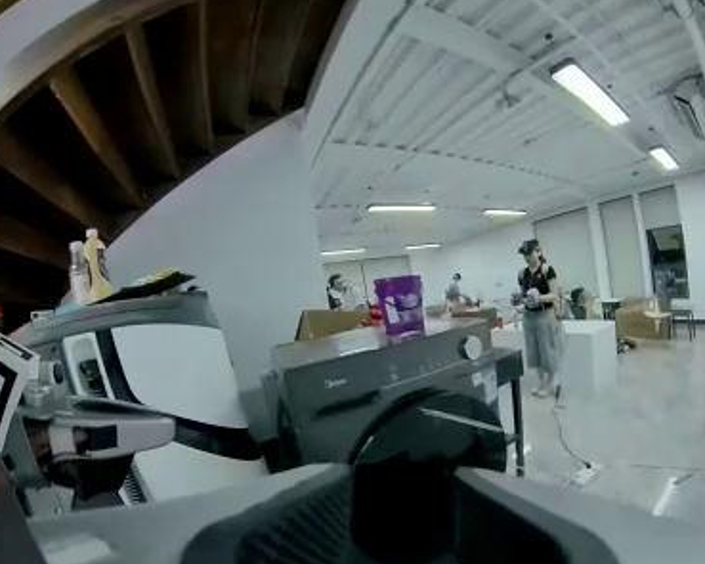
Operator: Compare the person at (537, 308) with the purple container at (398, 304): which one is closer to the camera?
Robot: The purple container.
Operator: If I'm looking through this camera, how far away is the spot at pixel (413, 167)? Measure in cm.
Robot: 361 centimetres.
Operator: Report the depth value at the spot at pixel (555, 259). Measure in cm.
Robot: 443 centimetres.
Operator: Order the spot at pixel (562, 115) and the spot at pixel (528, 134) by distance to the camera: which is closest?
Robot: The spot at pixel (562, 115).
